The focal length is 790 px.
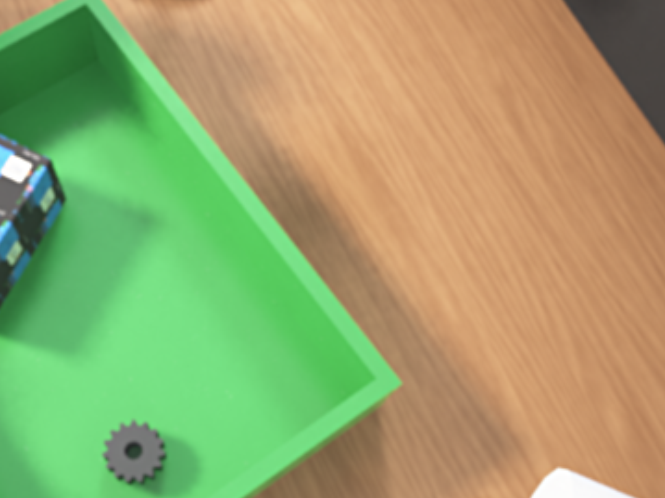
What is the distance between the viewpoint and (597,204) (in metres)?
0.712

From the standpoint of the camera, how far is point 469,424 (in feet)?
2.027

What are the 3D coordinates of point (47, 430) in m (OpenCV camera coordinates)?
(-0.215, 0.136, 0.564)

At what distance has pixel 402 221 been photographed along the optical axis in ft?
2.231

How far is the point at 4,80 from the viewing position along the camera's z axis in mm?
635

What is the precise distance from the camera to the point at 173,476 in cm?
56.5

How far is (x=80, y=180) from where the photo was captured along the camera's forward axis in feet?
2.131

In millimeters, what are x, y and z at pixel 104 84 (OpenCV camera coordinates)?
(-201, -144, 689)

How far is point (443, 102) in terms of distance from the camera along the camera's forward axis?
0.733 m

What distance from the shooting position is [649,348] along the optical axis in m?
0.665

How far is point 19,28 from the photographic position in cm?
61.5
